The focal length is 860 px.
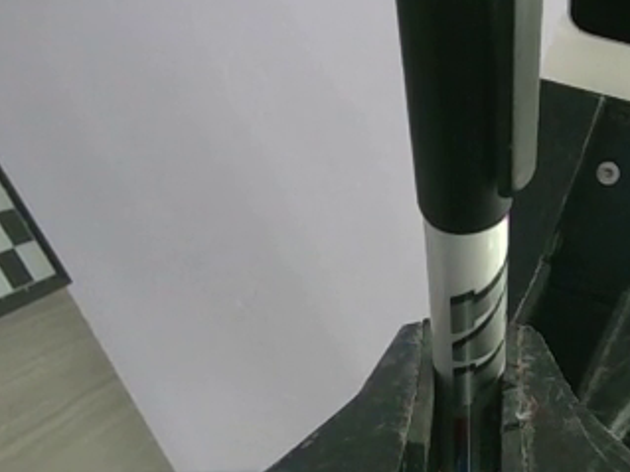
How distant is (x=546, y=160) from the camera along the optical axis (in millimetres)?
197

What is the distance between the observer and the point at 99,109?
0.923m

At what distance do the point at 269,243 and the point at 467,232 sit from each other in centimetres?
79.9

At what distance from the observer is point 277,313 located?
35.60 inches

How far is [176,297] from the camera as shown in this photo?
3.039 feet

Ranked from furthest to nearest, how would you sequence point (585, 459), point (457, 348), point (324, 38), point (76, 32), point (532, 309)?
1. point (76, 32)
2. point (324, 38)
3. point (532, 309)
4. point (457, 348)
5. point (585, 459)

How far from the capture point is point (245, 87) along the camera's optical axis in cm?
88.6

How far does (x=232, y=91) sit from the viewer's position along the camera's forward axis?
0.889m

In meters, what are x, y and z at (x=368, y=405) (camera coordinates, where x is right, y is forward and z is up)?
(0.007, 0.104, -0.020)

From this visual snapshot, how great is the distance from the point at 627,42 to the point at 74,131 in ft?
2.587

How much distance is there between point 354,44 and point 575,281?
0.698 meters

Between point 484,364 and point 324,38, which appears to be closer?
point 484,364

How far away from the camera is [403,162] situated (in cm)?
85.7

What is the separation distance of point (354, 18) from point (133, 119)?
0.815 feet

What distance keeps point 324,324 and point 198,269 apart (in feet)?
0.467

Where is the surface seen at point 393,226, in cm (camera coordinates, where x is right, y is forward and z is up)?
(8.2, 86.6, 1.0)

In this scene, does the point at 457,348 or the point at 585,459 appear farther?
the point at 457,348

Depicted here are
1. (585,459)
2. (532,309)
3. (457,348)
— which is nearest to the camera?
(585,459)

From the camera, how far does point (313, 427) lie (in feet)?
2.986

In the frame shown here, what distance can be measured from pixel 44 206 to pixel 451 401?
2.876ft

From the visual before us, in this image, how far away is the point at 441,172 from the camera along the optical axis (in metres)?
0.096

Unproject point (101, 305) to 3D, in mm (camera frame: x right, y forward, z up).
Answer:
(-216, 945, -72)
